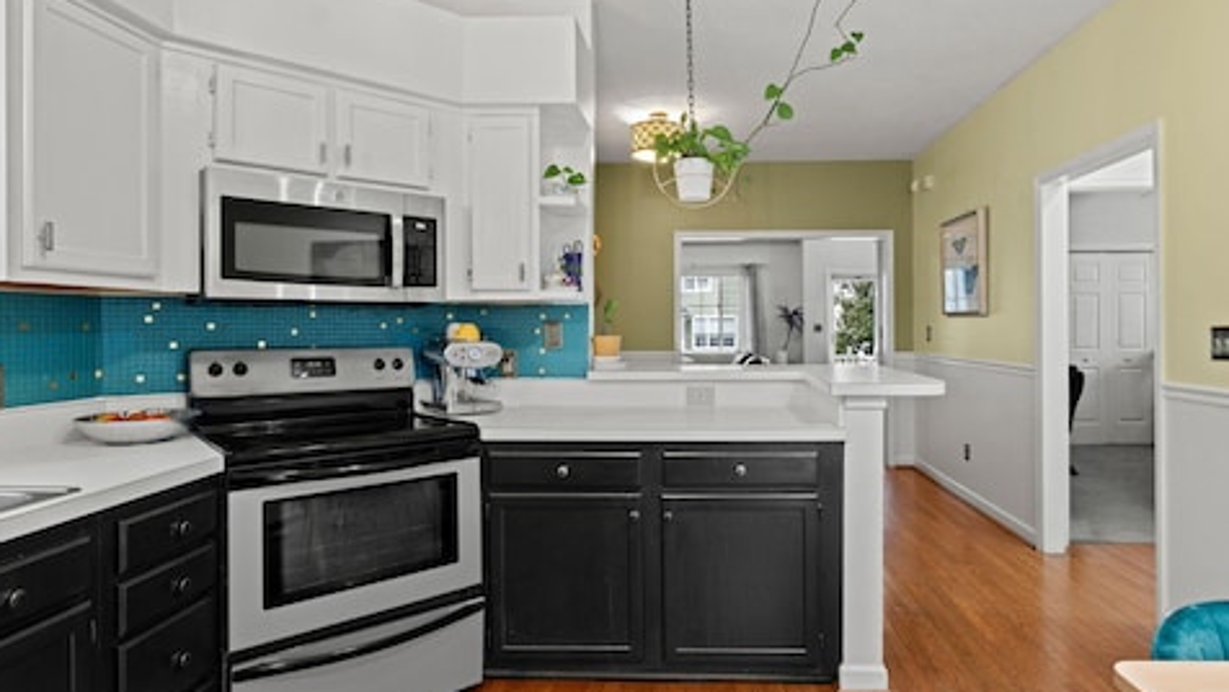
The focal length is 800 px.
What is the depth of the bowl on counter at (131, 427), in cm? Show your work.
Edges: (76, 430), (188, 424)
Real size ≈ 32.6 cm
Size in pixels = √((188 − 76)² + (430 − 424)²) = 112 px
Depth = focal length × real size / size in pixels = 800 × 32.6 / 112 = 232.9 cm
